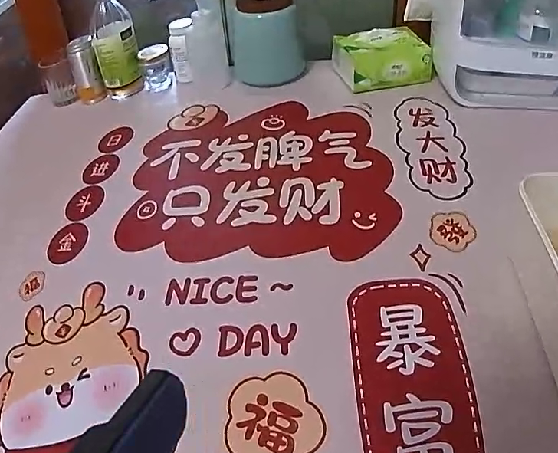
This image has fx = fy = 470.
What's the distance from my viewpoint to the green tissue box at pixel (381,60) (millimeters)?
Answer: About 616 mm
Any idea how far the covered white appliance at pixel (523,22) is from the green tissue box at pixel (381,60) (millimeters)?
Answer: About 202 mm
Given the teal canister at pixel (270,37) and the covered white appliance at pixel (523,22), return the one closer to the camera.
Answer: The covered white appliance
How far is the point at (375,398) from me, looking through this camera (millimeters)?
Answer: About 336 mm
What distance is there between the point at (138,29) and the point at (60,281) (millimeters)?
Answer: About 440 mm
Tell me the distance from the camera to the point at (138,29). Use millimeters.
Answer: About 700 mm
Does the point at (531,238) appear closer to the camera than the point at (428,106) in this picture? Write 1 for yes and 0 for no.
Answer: 1
